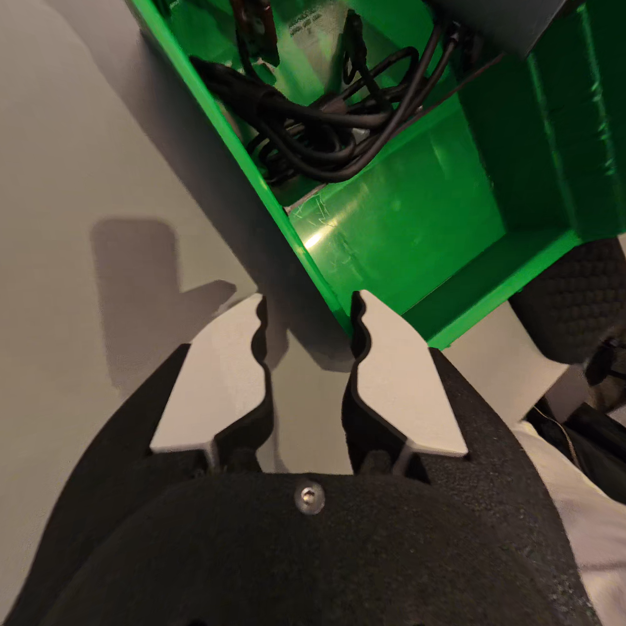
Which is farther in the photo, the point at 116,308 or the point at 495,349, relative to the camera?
the point at 495,349

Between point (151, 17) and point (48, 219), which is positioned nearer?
point (151, 17)

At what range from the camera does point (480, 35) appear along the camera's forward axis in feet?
0.43

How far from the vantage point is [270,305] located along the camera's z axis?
21.1 centimetres

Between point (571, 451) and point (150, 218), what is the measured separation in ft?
2.68

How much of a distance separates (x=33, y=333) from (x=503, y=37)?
312 millimetres

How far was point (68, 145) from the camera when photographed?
15.7 cm

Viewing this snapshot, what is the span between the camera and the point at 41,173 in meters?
0.16

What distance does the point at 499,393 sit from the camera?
0.30m

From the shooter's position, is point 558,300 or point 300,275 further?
point 558,300

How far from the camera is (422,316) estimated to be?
0.22 meters

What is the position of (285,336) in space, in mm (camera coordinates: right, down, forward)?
(-23, 20, 221)

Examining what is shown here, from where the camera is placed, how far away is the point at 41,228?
162 millimetres

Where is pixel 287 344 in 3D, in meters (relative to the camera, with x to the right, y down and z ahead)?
(-0.021, 0.026, 0.222)

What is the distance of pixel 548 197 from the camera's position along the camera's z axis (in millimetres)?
205

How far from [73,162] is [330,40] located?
183 millimetres

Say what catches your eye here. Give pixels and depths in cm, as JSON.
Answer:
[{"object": "green bin", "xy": [423, 216], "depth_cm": 22.3}, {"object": "white table", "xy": [67, 169], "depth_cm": 16.0}]

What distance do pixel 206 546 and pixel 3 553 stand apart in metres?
0.30
